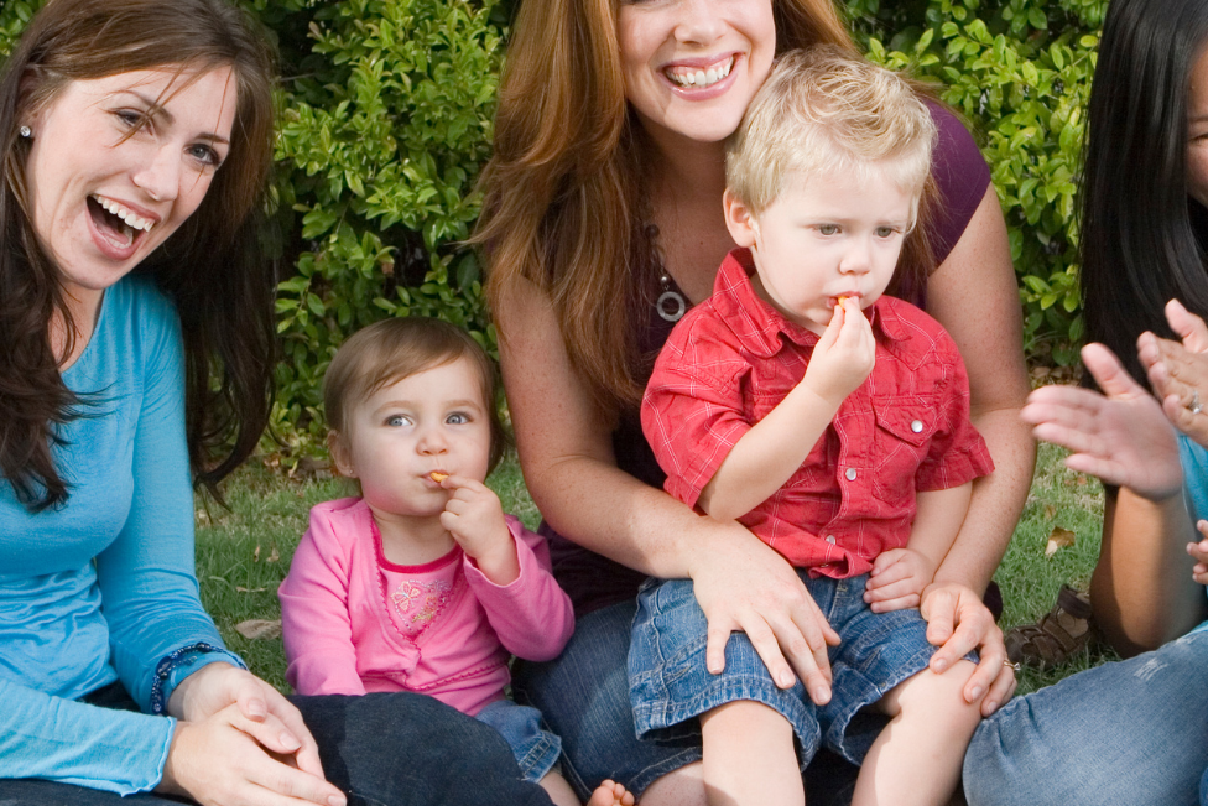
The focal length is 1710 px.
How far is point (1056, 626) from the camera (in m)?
3.928
